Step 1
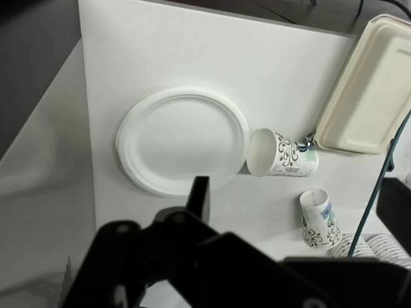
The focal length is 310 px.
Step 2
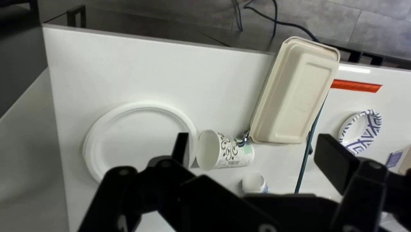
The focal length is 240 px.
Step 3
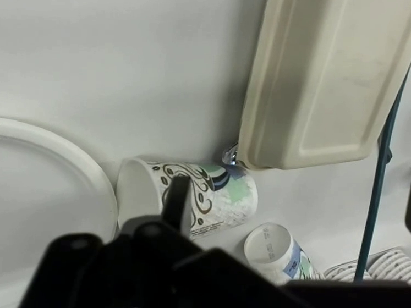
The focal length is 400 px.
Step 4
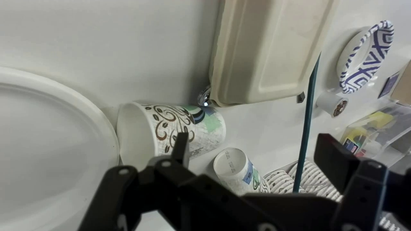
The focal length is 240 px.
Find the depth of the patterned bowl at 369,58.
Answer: 0.510 m
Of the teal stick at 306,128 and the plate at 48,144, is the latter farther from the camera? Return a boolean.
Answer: false
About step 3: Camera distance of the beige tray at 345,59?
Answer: 0.305 m
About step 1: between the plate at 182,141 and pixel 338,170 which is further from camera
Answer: pixel 338,170
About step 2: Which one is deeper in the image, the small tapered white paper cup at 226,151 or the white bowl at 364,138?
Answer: the white bowl
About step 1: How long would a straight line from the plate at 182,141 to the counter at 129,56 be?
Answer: 0.165 m
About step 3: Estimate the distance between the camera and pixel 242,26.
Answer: 0.336 m
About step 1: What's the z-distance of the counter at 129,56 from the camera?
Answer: 0.460 m
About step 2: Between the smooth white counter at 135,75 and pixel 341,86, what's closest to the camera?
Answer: the smooth white counter at 135,75
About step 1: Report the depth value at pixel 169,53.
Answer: 0.465 m
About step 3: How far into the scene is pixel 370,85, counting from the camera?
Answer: 0.332 m
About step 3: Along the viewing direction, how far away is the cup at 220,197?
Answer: 0.356 m
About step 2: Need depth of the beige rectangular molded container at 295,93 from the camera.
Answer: 0.472 m
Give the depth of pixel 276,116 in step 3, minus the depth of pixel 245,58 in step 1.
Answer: -0.158 m
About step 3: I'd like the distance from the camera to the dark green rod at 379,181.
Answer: 0.391 m
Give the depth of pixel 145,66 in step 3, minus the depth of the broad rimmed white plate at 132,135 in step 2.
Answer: -0.149 m
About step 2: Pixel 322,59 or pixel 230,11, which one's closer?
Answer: pixel 322,59
